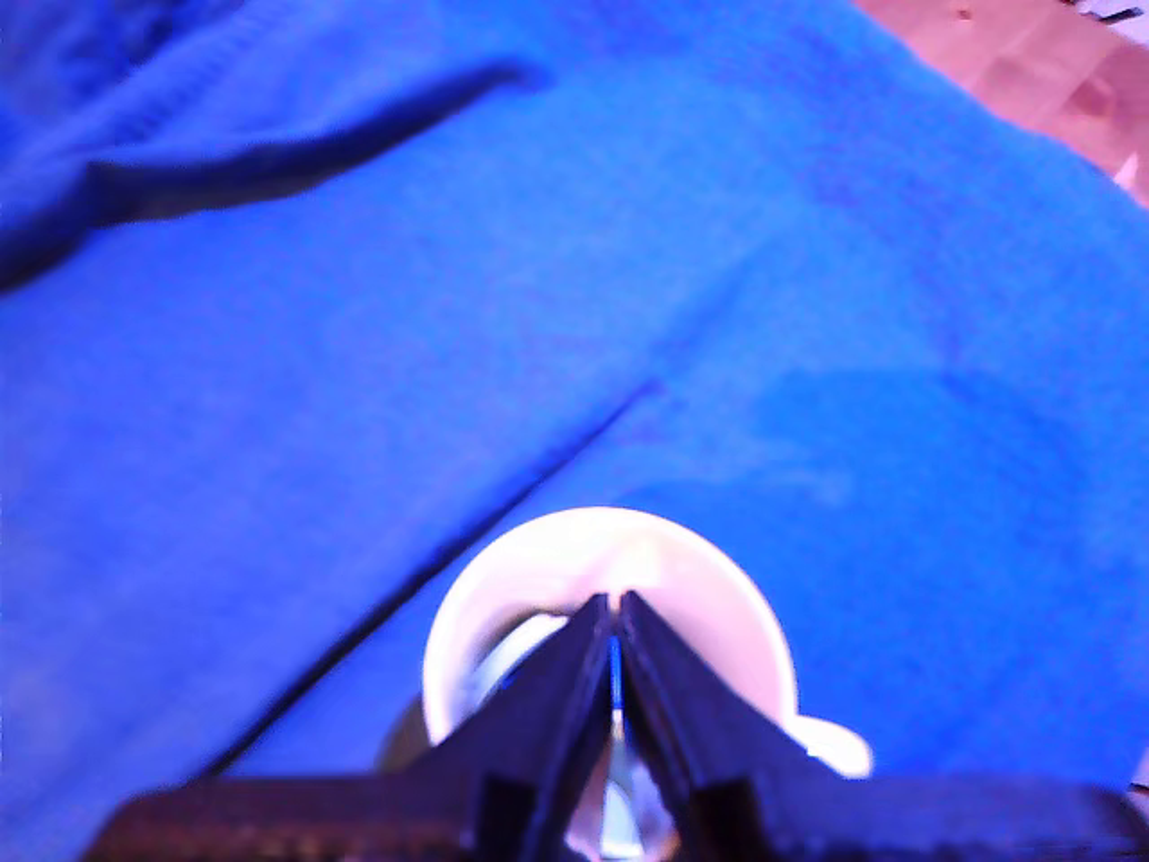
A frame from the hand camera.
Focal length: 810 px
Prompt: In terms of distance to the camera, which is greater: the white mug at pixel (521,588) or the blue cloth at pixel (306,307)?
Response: blue cloth

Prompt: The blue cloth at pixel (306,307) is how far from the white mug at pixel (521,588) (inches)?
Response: 6.7

